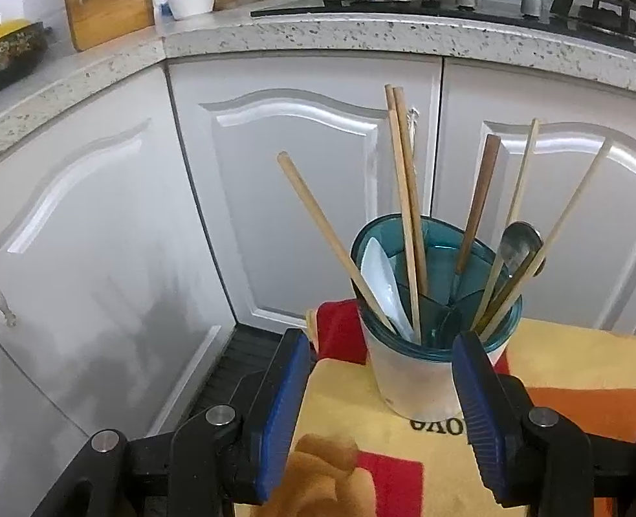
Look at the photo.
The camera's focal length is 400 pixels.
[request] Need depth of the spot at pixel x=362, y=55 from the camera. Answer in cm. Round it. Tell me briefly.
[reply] Roughly 48 centimetres.
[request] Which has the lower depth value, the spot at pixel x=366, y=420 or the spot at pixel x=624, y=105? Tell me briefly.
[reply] The spot at pixel x=366, y=420.
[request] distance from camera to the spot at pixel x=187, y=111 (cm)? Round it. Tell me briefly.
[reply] That's 64 centimetres.
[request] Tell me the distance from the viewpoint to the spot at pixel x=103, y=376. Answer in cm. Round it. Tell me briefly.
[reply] 59 centimetres or so.
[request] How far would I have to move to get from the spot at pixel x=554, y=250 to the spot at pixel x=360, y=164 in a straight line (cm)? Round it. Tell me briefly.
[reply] That's roughly 34 centimetres.
